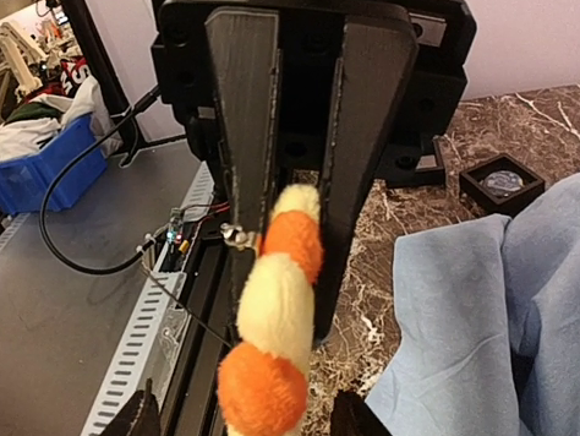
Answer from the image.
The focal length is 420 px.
Which half, bottom or top, does the garment located at (551,320) occupy after the frame is given a three-quarter turn anticlockwise? Return JSON.
Answer:
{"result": "bottom"}
Turning the camera which way, right or left, would succeed in moving the garment located at (551,320) toward the centre of the frame? Return JSON.
Answer:
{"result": "right"}
